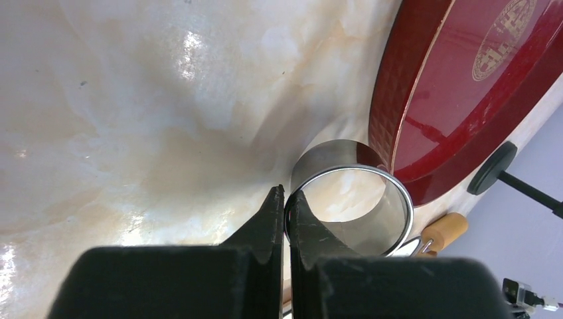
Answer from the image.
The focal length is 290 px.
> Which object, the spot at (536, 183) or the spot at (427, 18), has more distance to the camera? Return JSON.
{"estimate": "spot at (536, 183)"}
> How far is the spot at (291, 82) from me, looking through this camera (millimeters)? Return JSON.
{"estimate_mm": 125}
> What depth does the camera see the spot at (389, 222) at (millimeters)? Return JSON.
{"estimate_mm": 150}
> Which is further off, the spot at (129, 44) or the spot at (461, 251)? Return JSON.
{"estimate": "spot at (461, 251)"}
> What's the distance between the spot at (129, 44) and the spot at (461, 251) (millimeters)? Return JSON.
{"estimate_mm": 899}
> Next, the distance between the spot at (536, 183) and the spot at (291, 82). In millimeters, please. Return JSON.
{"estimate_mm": 800}
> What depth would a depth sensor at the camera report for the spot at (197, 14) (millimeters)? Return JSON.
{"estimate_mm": 87}
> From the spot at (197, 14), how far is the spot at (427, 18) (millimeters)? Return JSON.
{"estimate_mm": 103}
